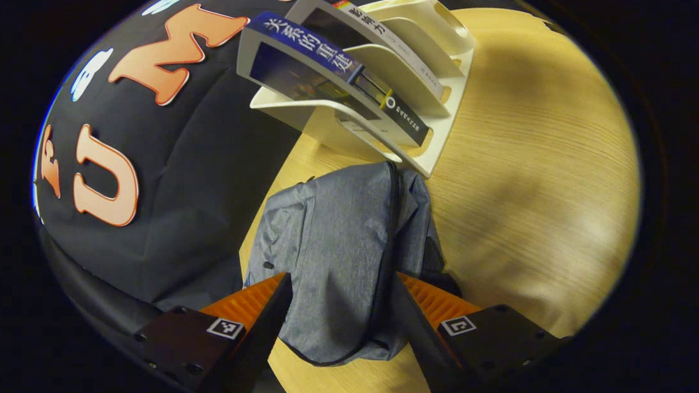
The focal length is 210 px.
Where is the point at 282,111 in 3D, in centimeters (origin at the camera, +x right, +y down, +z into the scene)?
(-8.0, -11.7, 21.6)

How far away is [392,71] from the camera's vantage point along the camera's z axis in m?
0.181

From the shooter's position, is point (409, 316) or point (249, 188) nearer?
point (409, 316)

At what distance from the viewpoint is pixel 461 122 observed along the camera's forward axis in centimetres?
20.5

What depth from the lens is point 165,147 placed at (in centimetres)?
33.5

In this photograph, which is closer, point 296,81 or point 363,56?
point 363,56

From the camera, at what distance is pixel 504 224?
140 mm

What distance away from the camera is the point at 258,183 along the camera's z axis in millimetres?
552

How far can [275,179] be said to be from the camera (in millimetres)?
575

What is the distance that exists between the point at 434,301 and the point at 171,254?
2.300 ft

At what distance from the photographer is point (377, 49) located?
0.495 feet

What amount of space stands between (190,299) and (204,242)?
0.306 m

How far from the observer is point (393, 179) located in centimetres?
18.1

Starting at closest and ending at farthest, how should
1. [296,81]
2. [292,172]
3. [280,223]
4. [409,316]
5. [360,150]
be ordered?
[409,316] → [296,81] → [360,150] → [280,223] → [292,172]

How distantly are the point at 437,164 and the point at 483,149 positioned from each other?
5.8 cm

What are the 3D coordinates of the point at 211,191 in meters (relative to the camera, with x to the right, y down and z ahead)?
(-0.380, -0.015, 0.466)

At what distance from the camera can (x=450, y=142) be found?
0.692 ft

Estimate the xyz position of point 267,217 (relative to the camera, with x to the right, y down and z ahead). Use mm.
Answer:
(-170, 50, 396)

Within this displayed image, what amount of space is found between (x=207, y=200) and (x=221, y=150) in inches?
6.43

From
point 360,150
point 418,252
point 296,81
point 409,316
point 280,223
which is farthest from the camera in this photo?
point 280,223

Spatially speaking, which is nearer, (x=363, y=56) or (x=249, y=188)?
(x=363, y=56)

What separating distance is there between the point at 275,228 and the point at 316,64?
0.306 meters

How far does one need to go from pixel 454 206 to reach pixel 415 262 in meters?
0.074
